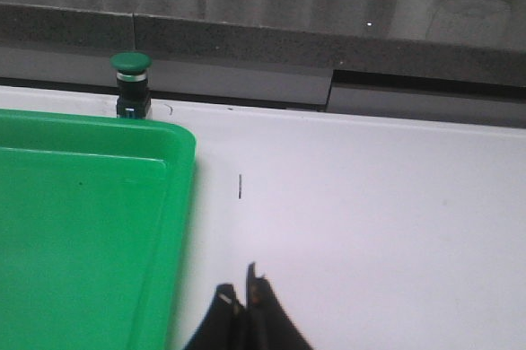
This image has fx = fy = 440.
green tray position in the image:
column 187, row 161
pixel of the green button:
column 132, row 83
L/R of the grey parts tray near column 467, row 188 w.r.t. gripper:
not found
